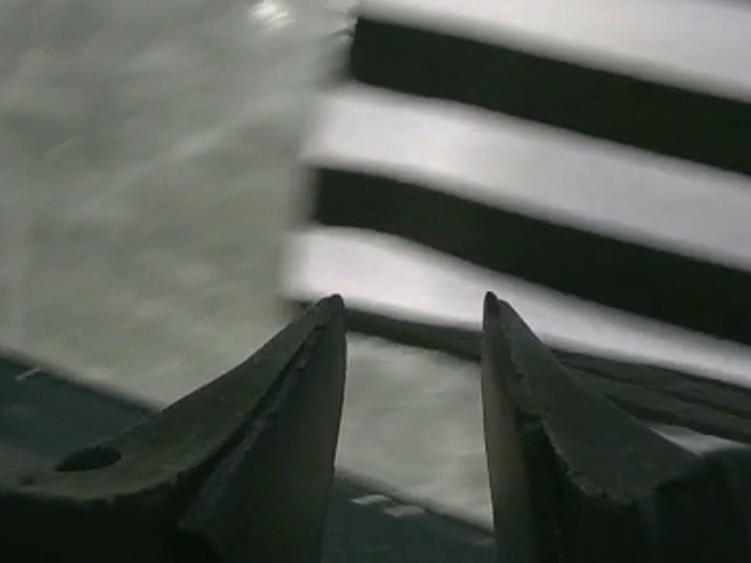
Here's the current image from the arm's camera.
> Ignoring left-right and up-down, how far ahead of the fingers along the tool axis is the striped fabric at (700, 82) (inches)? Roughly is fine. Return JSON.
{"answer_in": 2}
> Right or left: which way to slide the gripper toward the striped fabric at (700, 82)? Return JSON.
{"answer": "right"}
